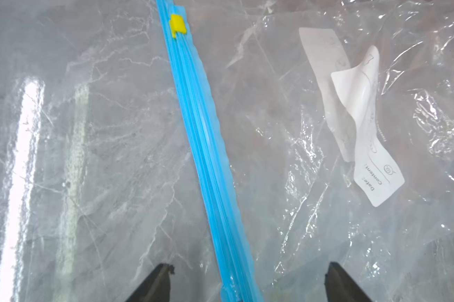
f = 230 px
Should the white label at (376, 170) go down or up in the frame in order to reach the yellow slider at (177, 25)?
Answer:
Up
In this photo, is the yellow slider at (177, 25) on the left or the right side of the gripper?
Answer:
Left
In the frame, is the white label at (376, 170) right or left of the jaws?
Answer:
Right
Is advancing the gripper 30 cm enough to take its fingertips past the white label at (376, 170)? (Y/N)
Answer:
Y
